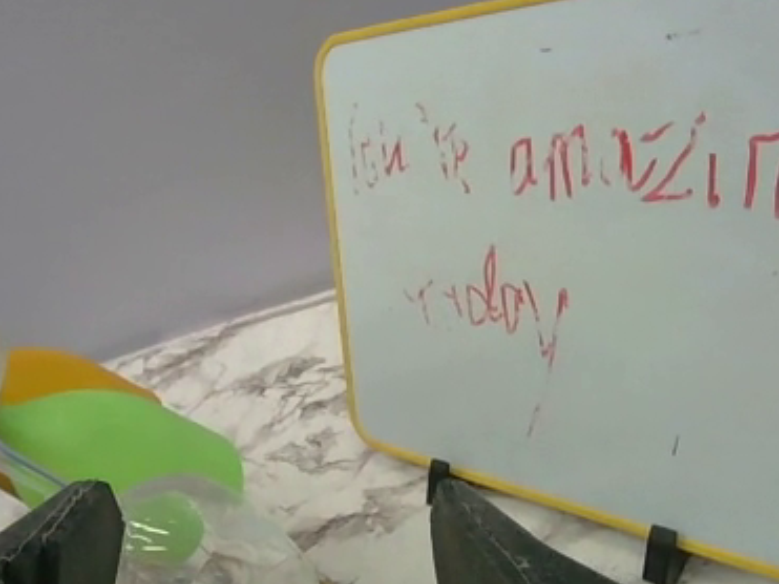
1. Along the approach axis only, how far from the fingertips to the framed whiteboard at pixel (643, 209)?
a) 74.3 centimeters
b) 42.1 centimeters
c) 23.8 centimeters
c
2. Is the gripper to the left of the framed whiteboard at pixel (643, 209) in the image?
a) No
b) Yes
b
